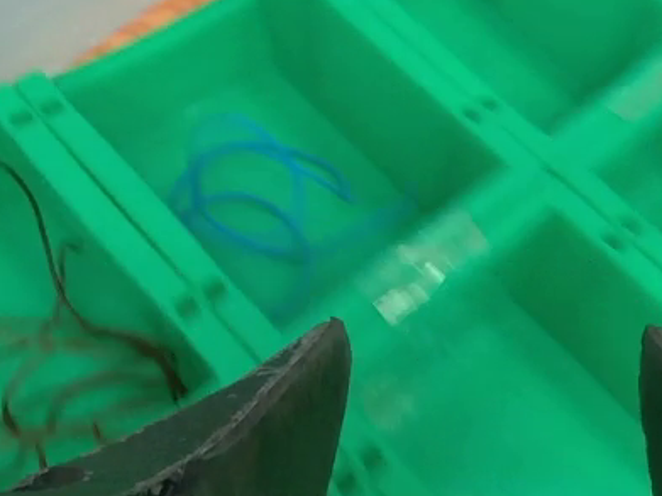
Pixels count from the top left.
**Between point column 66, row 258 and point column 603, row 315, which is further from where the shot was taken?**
point column 66, row 258

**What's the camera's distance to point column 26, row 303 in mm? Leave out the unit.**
313

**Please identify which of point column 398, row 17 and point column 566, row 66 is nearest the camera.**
point column 398, row 17

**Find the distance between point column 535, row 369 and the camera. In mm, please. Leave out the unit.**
293

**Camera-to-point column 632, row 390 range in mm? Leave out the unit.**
267

